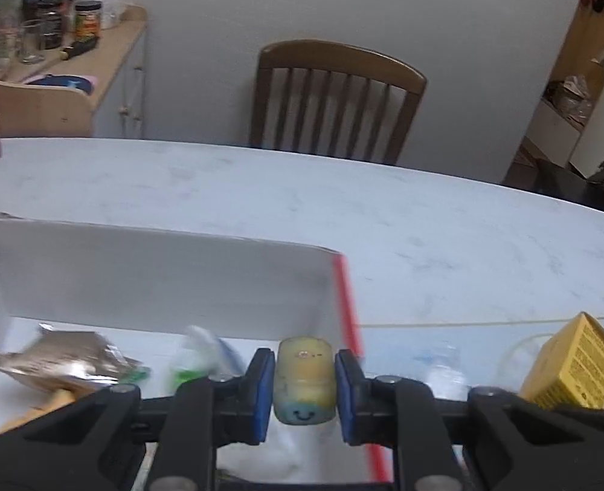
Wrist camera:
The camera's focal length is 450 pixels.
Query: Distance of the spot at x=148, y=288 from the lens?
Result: 33 centimetres.
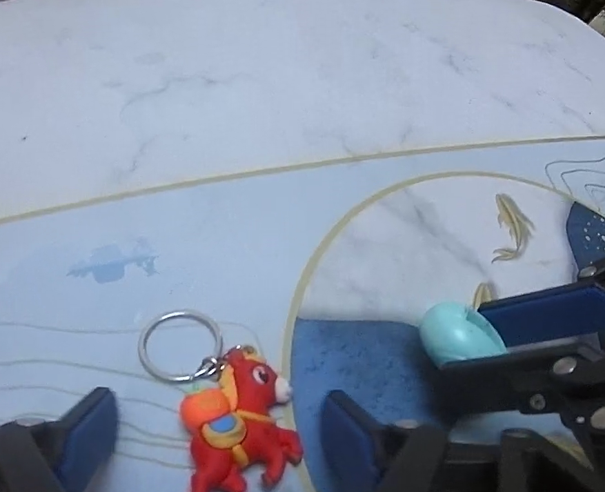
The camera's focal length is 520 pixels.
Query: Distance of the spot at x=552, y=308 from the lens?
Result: 16 centimetres.
